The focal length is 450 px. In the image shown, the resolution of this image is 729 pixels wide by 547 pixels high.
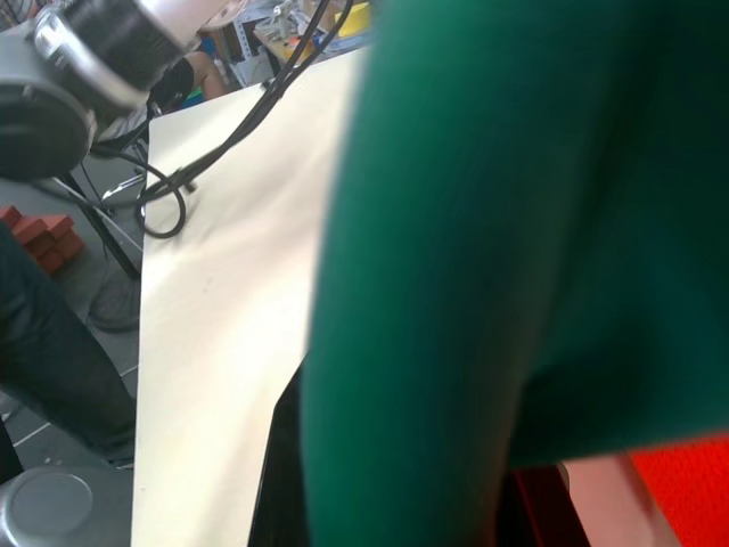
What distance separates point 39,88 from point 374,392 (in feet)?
0.855

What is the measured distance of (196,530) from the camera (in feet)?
0.624

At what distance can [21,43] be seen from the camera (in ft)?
0.761

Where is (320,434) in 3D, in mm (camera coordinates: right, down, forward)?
(-5, 22, 62)

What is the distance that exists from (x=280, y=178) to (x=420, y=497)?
0.367 meters

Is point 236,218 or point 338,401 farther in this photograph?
point 236,218

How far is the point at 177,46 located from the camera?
0.816 feet

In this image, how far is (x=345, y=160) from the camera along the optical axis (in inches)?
2.46

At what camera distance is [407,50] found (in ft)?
0.180

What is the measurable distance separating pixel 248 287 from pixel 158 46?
0.152 m

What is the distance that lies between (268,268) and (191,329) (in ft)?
0.215

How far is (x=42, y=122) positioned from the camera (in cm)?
23.4

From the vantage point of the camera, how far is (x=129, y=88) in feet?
0.827

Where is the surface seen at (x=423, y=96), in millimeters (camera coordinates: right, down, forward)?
(8, -22, 54)

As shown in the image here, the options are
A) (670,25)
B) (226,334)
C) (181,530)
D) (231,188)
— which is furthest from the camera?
(231,188)

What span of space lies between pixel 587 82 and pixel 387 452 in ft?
0.169

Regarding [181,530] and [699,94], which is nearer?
[699,94]

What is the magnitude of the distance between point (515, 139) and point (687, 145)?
2.1cm

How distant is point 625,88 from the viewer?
2.12 inches

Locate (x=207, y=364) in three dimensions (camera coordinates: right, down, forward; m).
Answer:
(-0.088, 0.053, 0.261)

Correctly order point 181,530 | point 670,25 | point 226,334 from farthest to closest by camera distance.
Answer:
point 226,334, point 181,530, point 670,25

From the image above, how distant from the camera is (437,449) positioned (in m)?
0.057

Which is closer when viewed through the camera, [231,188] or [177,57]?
[177,57]
